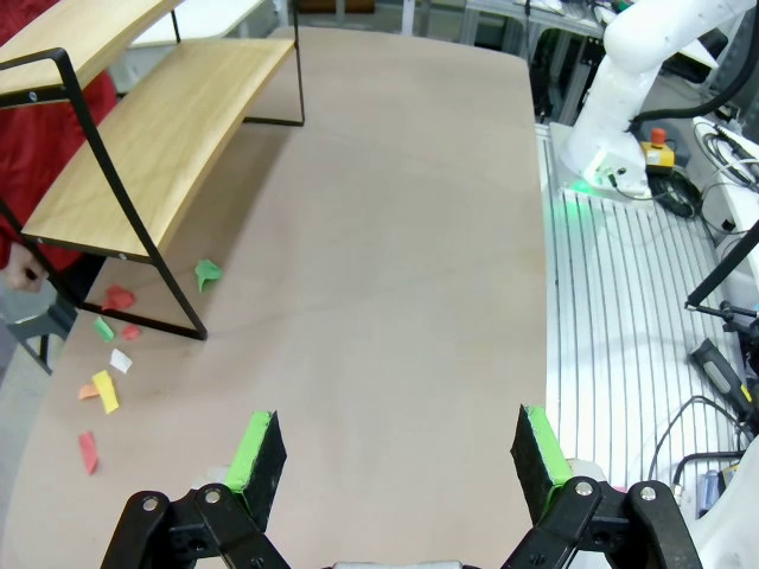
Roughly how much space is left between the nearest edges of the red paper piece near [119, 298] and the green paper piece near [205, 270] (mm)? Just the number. 91
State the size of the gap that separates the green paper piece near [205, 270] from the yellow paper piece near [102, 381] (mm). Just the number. 157
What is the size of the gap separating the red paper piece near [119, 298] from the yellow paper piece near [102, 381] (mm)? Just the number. 89
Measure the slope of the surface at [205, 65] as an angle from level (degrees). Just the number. 0
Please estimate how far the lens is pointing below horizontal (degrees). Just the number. 57
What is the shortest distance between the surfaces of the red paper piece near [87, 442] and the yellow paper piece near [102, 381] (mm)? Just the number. 34
